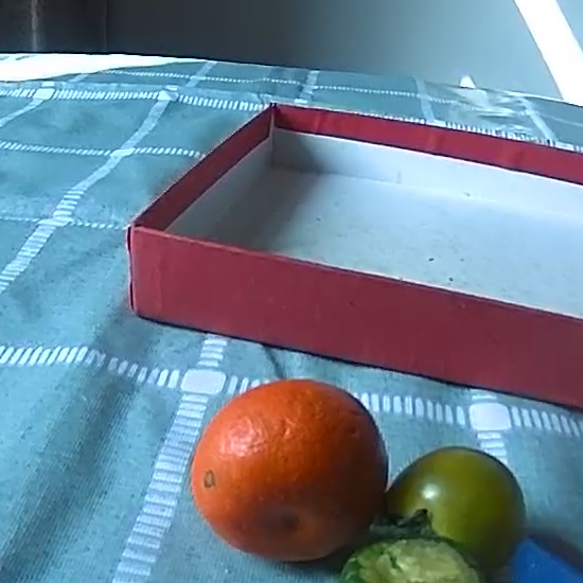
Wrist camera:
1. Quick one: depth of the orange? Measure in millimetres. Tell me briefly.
In camera coordinates, the orange has a depth of 165 mm.
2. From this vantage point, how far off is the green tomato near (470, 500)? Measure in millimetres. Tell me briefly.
The distance between the lens and the green tomato near (470, 500) is 168 mm.
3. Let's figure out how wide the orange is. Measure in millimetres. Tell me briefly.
The orange measures 44 mm across.
